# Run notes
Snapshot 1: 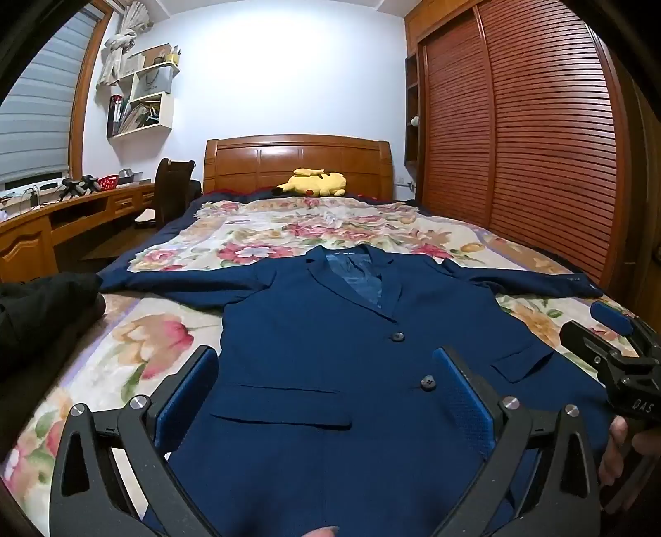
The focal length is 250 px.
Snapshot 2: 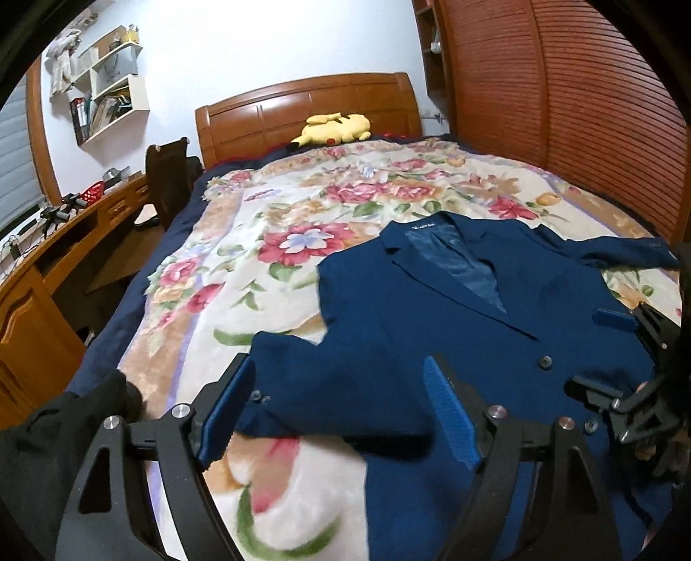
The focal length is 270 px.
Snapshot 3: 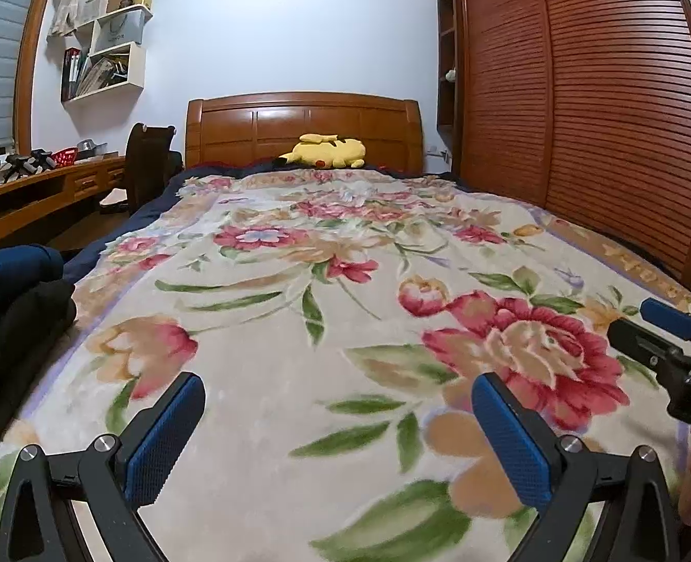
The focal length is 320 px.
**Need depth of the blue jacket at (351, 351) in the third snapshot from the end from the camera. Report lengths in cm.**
28.9 centimeters

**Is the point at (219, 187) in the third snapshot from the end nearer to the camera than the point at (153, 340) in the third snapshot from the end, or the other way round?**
the point at (153, 340) in the third snapshot from the end

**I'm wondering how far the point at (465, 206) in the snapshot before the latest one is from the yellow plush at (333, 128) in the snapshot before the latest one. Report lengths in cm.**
96.9 centimeters

